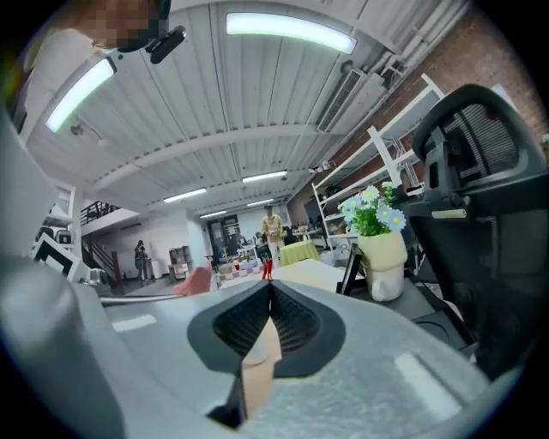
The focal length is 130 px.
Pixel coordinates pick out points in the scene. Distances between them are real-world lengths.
Measured point to point, the spot at (181, 182) and the spot at (189, 204) are 4.9 ft apart.
In camera coordinates, the spot at (181, 182) has a depth of 9.8 ft.
Relative to the camera, the spot at (249, 154) sits at a depth of 9.2 ft.
The camera depth at the spot at (340, 219) is 9.1 ft.
The distance between the lens and the spot at (189, 204) is 14.0 ft.
As far as I can tell, the spot at (254, 201) is 16.4 ft from the camera.
Relative to the camera, the spot at (329, 283) sits at a depth of 1.4 ft.
The real-world distance between the spot at (340, 219) and the spot at (254, 201) is approximately 10.7 ft.
